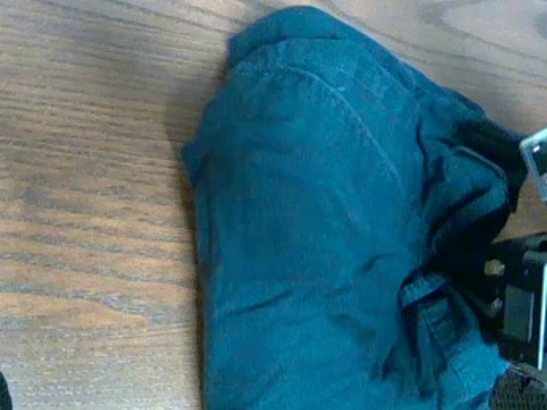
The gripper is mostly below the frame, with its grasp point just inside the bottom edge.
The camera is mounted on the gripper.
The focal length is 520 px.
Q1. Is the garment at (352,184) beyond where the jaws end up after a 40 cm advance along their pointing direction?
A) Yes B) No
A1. B) No

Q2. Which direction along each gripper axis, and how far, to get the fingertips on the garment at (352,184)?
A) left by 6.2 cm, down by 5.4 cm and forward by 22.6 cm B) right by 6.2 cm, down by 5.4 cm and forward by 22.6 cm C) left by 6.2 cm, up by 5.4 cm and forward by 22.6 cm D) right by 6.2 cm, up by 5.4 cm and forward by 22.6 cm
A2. B) right by 6.2 cm, down by 5.4 cm and forward by 22.6 cm

